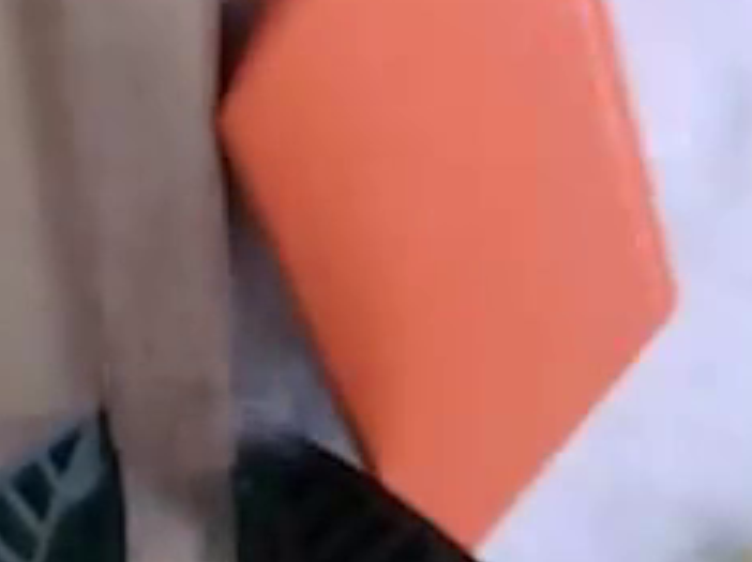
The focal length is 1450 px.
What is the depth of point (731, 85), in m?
0.09
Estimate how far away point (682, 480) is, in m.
0.11
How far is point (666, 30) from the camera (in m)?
0.09
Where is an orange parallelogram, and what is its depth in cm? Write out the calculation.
Location: (438, 149)
Endpoints: (221, 136), (615, 41)
Size in pixels = sqrt((615 - 221)^2 + (136 - 41)^2) = 405 px
Physical size ≈ 2.5 cm
Depth = focal length * physical size / size in pixels = 1450 * 2.5 / 405 = 9.0 cm
